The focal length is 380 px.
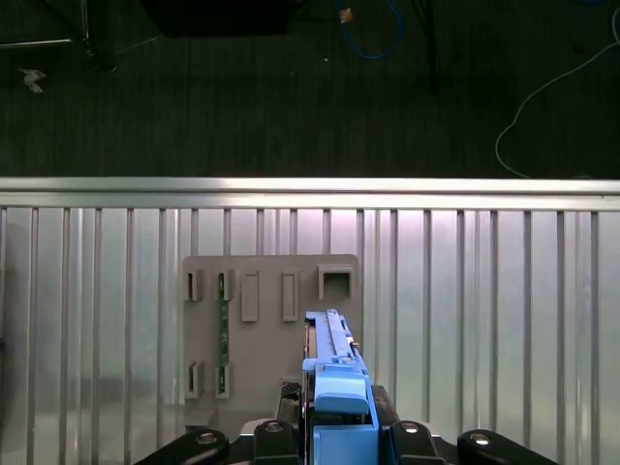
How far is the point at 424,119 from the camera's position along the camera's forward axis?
1.259 metres

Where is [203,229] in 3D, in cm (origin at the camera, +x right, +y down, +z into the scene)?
(-12.7, -1.0, 45.9)

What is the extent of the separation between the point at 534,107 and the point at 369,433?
4.737 feet

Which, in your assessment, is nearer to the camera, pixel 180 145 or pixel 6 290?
pixel 6 290

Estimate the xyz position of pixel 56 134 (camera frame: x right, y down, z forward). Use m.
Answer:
(-0.857, -0.348, 1.280)

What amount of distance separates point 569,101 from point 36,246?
150.8 centimetres

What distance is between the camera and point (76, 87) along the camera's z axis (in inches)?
50.30

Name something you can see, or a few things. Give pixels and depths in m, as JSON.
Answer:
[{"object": "grey slotted stand", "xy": [271, 319], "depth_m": 0.445}, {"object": "disk", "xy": [332, 373], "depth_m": 0.125}]

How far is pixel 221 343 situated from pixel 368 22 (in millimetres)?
1207

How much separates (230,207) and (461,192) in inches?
10.88

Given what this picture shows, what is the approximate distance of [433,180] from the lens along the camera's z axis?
17.86 inches

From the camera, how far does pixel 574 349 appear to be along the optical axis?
0.453m

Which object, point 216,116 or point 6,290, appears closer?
point 6,290

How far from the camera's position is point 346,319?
1.461ft

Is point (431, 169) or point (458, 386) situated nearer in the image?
point (458, 386)

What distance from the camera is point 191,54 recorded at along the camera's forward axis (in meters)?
1.269

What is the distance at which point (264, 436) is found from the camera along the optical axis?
0.098m

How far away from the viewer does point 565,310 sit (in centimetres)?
45.3
